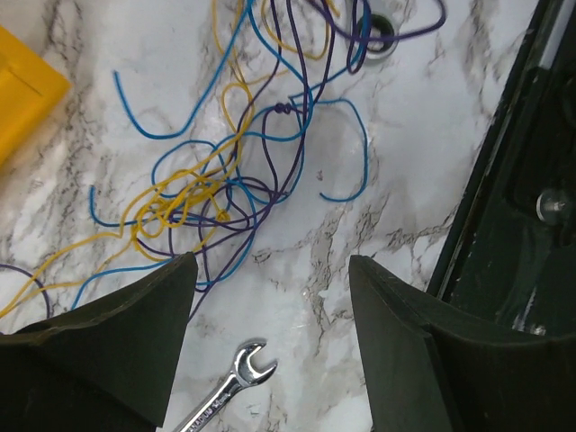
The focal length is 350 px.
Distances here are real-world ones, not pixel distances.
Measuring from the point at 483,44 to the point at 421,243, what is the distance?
16.0cm

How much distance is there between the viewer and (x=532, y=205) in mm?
268

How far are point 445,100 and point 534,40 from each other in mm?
91

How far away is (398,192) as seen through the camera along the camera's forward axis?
257 millimetres

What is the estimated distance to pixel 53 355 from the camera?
6.0 centimetres

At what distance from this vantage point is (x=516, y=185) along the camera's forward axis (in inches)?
10.51

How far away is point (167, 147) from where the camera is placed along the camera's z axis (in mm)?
233

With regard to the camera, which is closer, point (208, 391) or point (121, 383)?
point (121, 383)

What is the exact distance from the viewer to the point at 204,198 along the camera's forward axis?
0.776 feet

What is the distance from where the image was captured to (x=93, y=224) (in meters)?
0.23

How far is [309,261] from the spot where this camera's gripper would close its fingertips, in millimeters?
101

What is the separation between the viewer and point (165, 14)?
23.2 cm

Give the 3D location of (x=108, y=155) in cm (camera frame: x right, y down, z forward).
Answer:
(-11.8, -4.2, 22.8)

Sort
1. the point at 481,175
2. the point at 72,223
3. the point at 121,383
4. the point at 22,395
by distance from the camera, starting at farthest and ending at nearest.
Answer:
the point at 481,175
the point at 72,223
the point at 121,383
the point at 22,395

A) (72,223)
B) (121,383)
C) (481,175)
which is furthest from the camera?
(481,175)

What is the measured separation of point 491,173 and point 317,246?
0.15 m

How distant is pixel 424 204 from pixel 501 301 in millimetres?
98

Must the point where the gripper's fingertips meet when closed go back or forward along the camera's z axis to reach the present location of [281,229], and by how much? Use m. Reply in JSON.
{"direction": "forward", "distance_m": 0.096}

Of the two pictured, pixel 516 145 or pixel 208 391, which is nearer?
pixel 208 391

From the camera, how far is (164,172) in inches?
9.17

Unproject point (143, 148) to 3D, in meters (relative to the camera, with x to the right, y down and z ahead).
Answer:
(-0.097, -0.047, 0.231)

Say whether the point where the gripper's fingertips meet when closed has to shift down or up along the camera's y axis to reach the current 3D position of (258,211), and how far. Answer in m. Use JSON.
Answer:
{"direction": "up", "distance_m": 0.024}

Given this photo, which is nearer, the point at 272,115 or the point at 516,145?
the point at 272,115

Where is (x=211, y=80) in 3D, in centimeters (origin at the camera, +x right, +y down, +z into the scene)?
(-5.3, -9.4, 23.7)

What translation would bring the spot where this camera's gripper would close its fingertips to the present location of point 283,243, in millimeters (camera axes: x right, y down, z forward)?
(1, -3, 96)

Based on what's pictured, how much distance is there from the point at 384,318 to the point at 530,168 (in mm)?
235

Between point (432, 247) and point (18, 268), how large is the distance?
281 millimetres
